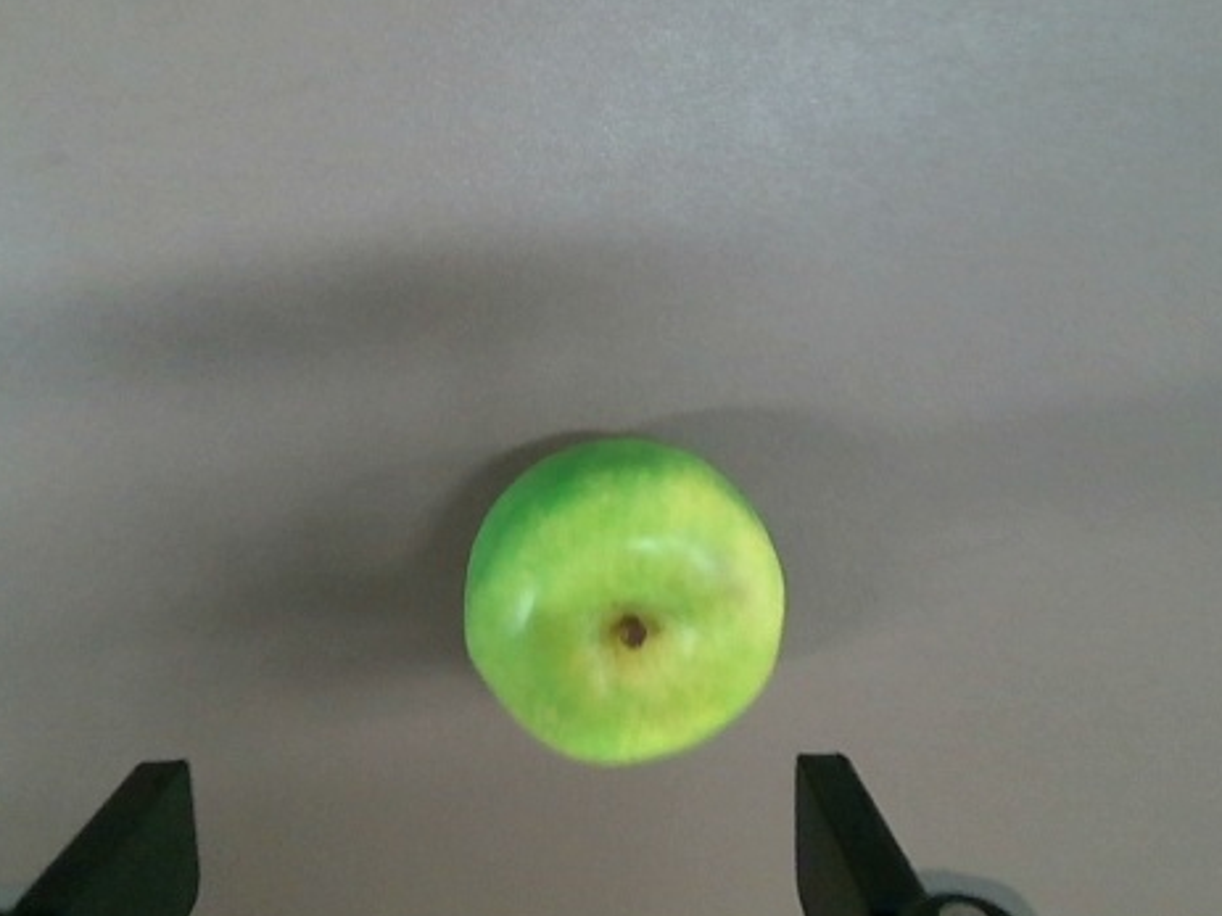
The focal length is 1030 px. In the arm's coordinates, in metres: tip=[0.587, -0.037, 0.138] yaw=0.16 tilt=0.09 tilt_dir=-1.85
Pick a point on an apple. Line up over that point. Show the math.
Apple: at (626, 597)
Spot straight below the gripper: (529, 580)
Gap right in the image ≈ 0.023 m
Gap up in the image ≈ -0.004 m
Image right, in the arm's axes = (cos(yaw), sin(yaw)) = (cos(0.16), sin(0.16)) = (0.987, 0.159)
Image up, in the arm's axes = (-sin(yaw), cos(yaw)) = (-0.159, 0.987)
Move = gap right × image right + gap up × image up = 0.023 × (0.987, 0.159) + (-0.004) × (-0.159, 0.987) = (0.023, 0.000) m
Goal = tip + move = (0.587, -0.037) + (0.023, 0.000) = (0.610, -0.037) m
Distance to move = √(0.023² + 0.000²) = 0.023 m
Already lined up (within 0.02 m)? 0.023 ≥ 0.02, so no
